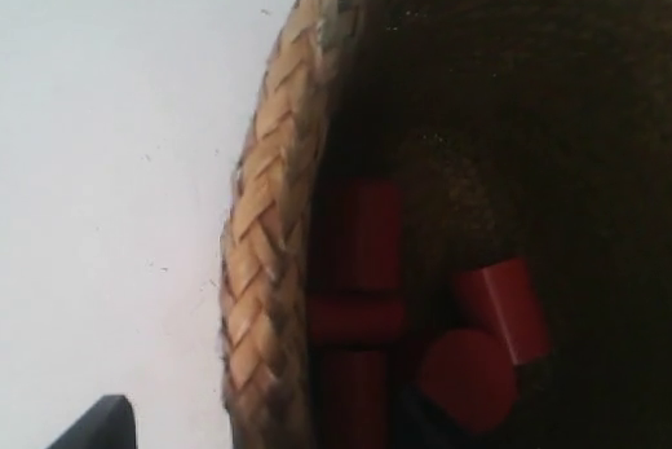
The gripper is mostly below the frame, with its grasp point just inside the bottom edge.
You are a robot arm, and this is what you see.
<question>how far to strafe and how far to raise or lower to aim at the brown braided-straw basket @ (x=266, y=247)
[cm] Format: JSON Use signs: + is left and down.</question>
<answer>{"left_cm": 0.0, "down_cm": -3.8}</answer>
